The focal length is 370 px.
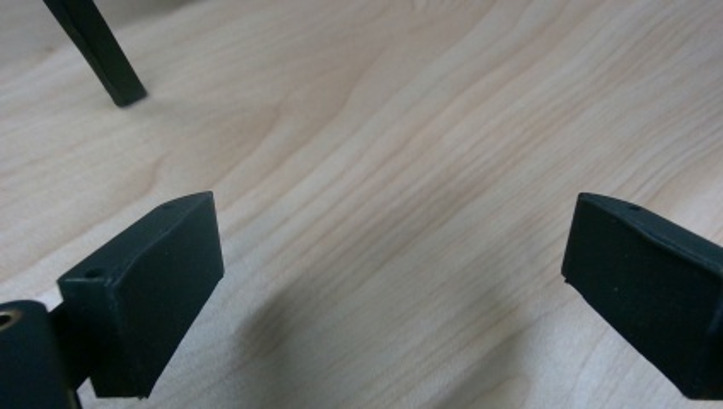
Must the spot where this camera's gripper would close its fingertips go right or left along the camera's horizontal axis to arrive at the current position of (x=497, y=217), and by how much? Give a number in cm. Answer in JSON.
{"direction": "right", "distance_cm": 5.2}

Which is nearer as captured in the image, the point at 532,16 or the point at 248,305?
the point at 248,305

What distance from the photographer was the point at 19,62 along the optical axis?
20.1 centimetres

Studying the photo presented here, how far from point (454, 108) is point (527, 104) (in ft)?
0.136

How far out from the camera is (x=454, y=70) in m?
0.208

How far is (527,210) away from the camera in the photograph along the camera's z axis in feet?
0.558

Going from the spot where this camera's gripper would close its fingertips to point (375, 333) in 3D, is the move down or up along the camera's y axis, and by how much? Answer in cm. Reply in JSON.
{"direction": "down", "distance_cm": 4.2}

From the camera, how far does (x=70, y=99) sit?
190 millimetres

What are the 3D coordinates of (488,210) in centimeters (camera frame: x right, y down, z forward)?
(5.8, 0.3, 16.9)

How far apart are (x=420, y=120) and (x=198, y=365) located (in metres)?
0.148

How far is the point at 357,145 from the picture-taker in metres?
0.183

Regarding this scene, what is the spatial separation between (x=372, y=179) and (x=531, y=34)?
0.146 meters

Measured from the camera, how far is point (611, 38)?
229 millimetres

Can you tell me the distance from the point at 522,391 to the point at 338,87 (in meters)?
0.163

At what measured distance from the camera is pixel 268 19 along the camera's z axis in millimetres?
227

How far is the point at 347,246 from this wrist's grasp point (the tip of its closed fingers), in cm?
5.0

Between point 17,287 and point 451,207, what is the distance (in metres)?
0.183

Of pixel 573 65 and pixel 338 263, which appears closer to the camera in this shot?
pixel 338 263

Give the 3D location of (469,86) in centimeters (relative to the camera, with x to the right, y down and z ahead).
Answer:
(5.9, -6.5, 20.3)

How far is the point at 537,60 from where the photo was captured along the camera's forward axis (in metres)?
0.216

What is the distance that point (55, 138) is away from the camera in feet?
0.588

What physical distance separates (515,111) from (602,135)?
0.150 feet

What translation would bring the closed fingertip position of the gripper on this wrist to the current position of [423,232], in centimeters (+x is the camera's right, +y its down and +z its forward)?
(1.8, 0.5, 5.0)

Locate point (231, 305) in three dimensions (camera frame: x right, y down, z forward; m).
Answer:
(-0.052, 0.040, 0.146)
